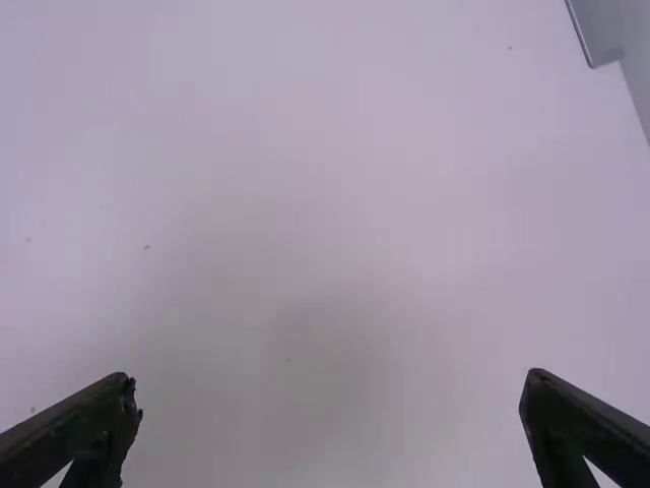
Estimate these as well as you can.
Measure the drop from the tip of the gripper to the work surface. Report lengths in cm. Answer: 7 cm
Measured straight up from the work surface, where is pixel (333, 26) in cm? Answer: 0 cm
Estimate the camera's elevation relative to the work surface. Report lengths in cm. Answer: 16 cm
